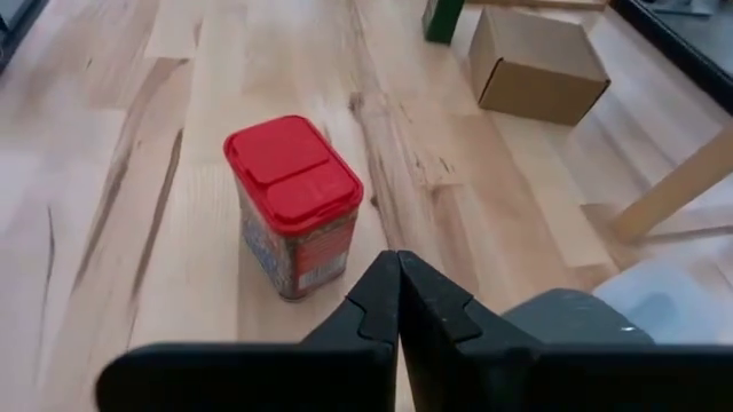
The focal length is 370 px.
(1) For this image, determine the depth of the red jar at 292,206. Tell me briefly.
Solution: 16 cm from the camera.
(2) For this image, determine the depth of the surface at 47,49. Tell me briefly.
Solution: 32 cm from the camera.
(3) For this image, determine the depth of the surface at 331,245. Tell me briefly.
Solution: 19 cm from the camera.
(4) For this image, determine the depth of the surface at 336,191. Tell me briefly.
Solution: 17 cm from the camera.
(5) For this image, determine the depth of the surface at 258,69. Tell me briefly.
Solution: 35 cm from the camera.
